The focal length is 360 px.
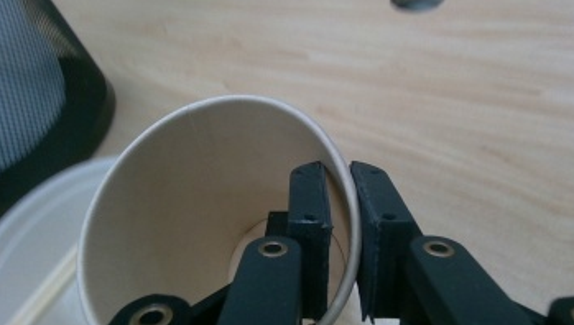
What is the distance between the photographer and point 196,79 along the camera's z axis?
0.332m

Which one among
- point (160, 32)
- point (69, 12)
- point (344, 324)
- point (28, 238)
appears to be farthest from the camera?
point (69, 12)

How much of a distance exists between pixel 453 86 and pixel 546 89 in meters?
0.061

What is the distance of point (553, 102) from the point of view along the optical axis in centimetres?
23.0

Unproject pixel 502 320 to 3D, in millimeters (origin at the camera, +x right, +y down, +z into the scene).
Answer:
(31, 23, 49)

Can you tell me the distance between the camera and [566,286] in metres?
0.168

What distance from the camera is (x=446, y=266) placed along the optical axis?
0.062m

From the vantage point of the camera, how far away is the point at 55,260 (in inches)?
8.96

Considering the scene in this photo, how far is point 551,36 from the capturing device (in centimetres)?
26.3

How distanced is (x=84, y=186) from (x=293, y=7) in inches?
10.18

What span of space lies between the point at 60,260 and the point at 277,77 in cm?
20.5

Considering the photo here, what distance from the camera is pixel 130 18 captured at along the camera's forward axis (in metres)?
0.429

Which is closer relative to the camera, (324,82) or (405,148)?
(405,148)

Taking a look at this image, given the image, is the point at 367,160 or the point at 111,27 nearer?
the point at 367,160

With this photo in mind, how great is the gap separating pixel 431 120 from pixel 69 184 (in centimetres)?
23.8

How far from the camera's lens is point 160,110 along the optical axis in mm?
318

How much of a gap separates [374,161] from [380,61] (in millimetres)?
101

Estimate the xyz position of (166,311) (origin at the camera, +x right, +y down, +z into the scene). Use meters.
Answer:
(-0.019, 0.024, 0.057)

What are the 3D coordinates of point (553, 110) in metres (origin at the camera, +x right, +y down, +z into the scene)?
(0.176, -0.034, 0.226)

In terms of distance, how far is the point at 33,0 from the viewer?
0.866 ft

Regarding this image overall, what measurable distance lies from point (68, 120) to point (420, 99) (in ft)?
0.910

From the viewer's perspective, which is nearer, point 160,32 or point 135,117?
point 135,117

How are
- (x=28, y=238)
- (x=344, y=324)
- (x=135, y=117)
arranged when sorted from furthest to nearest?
(x=135, y=117) > (x=28, y=238) > (x=344, y=324)
